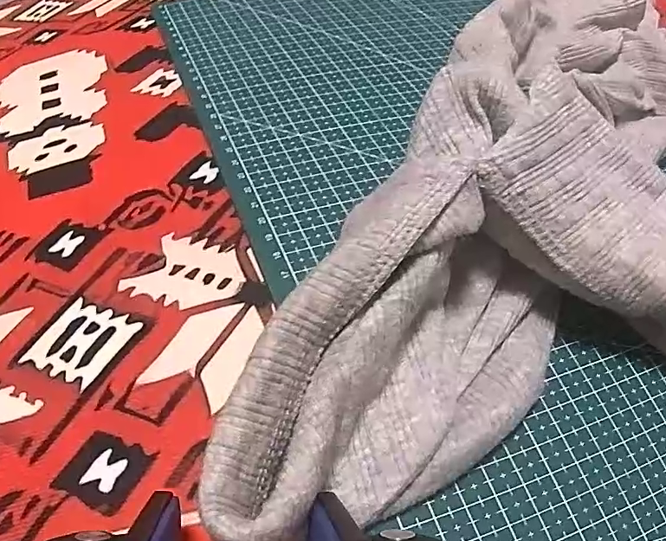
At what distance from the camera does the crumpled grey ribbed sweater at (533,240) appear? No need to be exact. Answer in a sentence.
In this image, the depth of the crumpled grey ribbed sweater at (533,240) is roughly 19 cm.
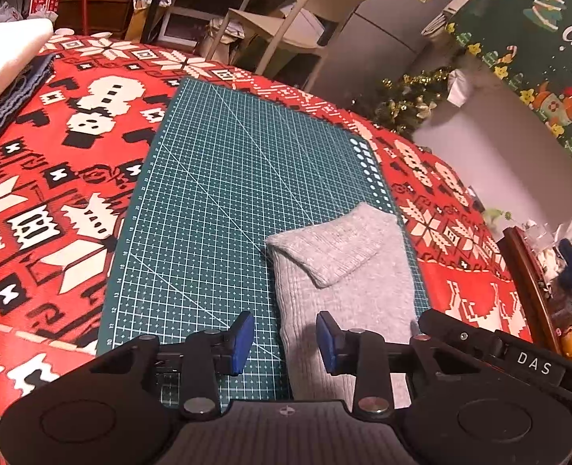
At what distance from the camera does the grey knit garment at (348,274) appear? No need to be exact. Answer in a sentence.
In this image, the depth of the grey knit garment at (348,274) is roughly 20 cm.
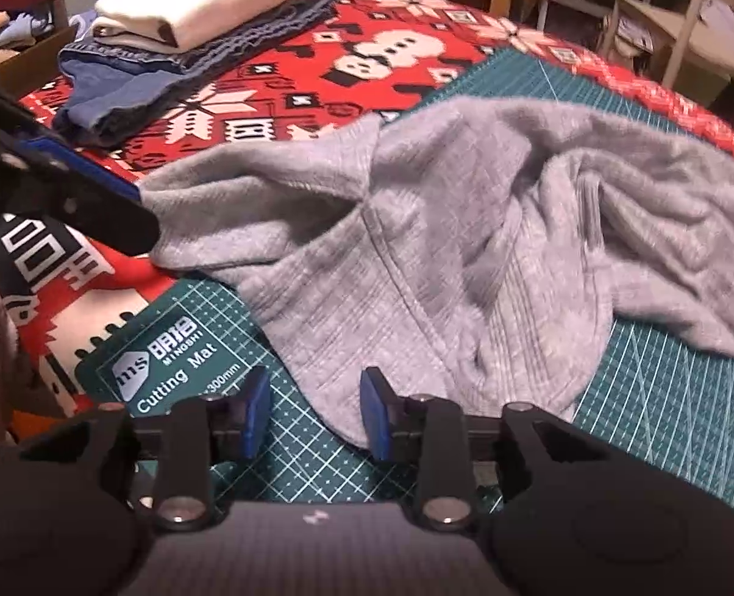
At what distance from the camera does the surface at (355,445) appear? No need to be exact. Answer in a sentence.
In this image, the depth of the surface at (355,445) is roughly 16 cm.
